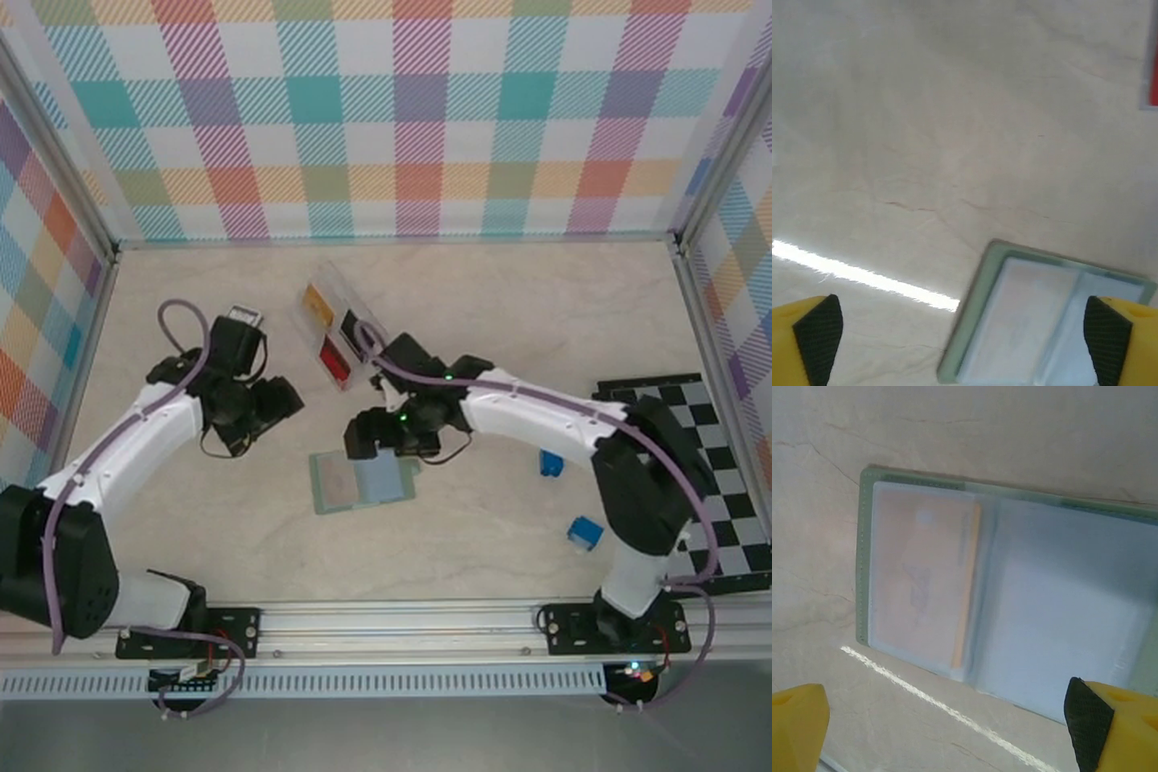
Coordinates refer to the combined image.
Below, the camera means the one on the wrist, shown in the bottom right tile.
[request] How far does the spot at (1021, 461) lie from the point of view of this shot? [centimetres] Answer in JSON.
[reply] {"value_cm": 13.4}
[request] With the spot at (1143, 409) as zero, what's the depth of the spot at (907, 753)? [centimetres] Answer in JSON.
[reply] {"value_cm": 9.8}
[request] Guess how far the tan card at (921, 580) is from the lens. [centimetres] Answer in JSON.
[reply] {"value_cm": 16.3}
[request] Give me the range from the camera to the spot at (973, 436). [centimetres] Answer in JSON.
[reply] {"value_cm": 13.8}
[request] Camera-to-spot at (773, 486) range? [centimetres] Answer in JSON.
[reply] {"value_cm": 19.2}
